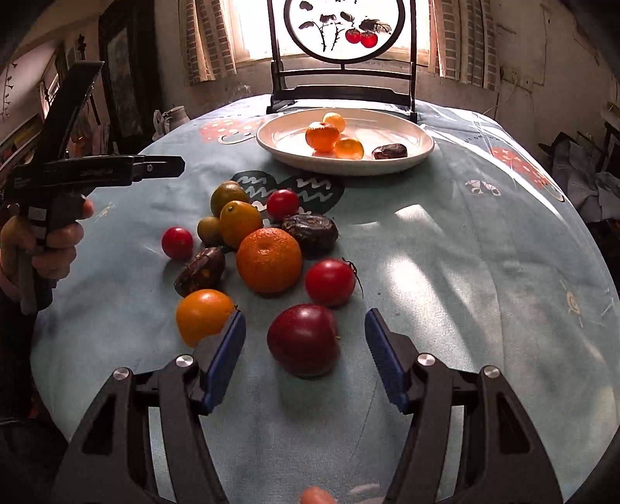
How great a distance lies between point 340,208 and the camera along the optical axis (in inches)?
8.82

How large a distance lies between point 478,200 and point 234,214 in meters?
0.250

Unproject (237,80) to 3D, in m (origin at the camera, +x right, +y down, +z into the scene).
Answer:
(-0.394, -0.970, 1.044)

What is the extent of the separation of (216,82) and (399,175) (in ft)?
4.554

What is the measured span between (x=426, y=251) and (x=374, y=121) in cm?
31.3

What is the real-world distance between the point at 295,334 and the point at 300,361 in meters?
0.014

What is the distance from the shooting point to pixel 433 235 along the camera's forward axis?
0.183 meters

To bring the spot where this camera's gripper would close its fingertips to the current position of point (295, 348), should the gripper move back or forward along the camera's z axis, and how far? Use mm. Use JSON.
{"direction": "back", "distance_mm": 22}

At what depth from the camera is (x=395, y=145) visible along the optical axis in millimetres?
250

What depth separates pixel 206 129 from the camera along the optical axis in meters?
0.445

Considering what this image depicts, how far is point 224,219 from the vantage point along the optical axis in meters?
0.176

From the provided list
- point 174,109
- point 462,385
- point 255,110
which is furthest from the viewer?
point 174,109

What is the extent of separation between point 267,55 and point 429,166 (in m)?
1.158

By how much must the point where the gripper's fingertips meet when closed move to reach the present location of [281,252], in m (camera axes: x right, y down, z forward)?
(-0.017, -0.037, 0.020)

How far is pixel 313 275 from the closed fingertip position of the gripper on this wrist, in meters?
0.029

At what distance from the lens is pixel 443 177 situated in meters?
0.249

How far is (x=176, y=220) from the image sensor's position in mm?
236

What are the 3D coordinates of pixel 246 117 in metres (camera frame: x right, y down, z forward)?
(-0.146, -0.327, 0.495)

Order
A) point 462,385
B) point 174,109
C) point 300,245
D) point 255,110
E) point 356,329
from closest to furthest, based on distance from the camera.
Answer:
point 462,385, point 356,329, point 300,245, point 255,110, point 174,109

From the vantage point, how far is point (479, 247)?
0.169 m

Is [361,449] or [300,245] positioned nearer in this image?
[361,449]

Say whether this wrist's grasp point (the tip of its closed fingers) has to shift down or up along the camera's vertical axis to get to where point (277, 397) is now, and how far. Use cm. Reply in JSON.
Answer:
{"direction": "down", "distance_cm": 4.2}

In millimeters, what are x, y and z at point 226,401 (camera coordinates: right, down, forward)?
(-46, 84, 111)

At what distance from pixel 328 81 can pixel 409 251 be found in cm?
115.1

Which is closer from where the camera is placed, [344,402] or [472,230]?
[344,402]

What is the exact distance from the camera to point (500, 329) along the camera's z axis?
115mm

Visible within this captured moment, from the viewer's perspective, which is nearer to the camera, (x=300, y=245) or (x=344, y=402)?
(x=344, y=402)
